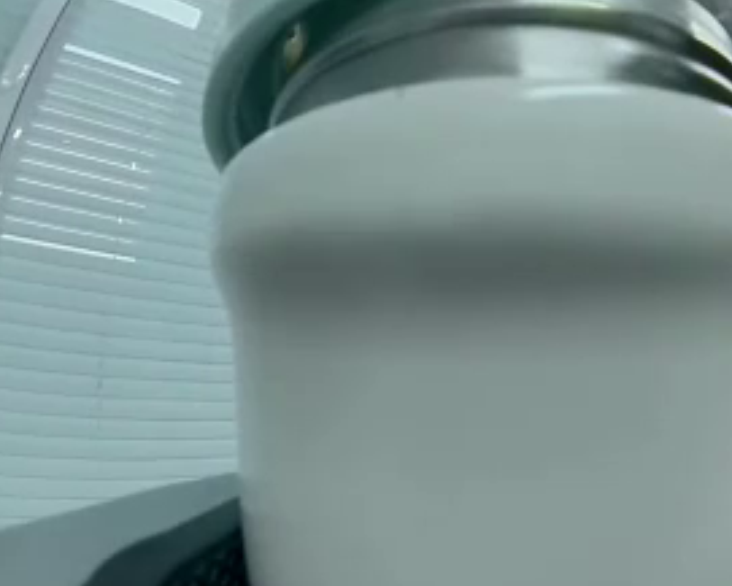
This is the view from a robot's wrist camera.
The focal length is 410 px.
the point at (682, 220) camera range ... 3.5 cm
the point at (376, 190) distance from viewpoint ... 4.6 cm
range to the point at (706, 317) ... 3.5 cm
